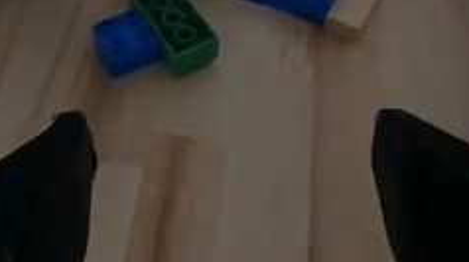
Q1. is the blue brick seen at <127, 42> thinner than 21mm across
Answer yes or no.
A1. no

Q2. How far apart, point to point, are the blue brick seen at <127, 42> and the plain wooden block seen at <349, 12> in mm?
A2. 148mm

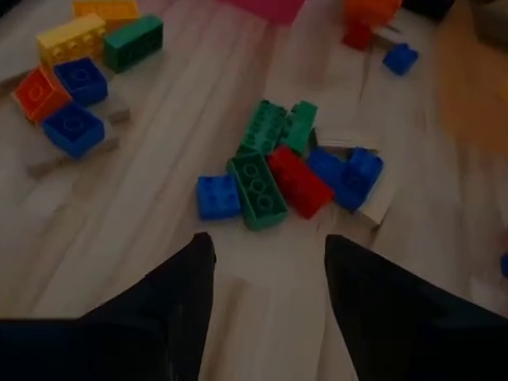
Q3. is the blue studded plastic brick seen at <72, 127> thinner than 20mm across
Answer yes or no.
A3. no

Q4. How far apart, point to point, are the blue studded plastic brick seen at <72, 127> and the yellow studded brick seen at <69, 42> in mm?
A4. 101mm

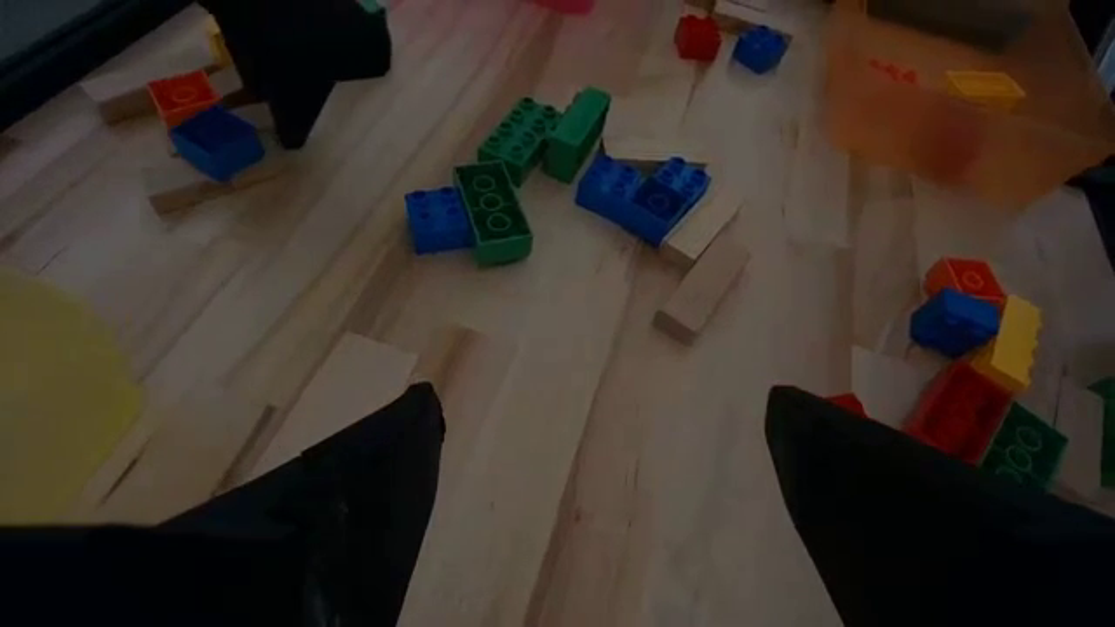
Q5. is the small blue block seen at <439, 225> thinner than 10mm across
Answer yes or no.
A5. no

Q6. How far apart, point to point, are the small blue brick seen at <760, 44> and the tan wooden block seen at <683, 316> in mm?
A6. 305mm

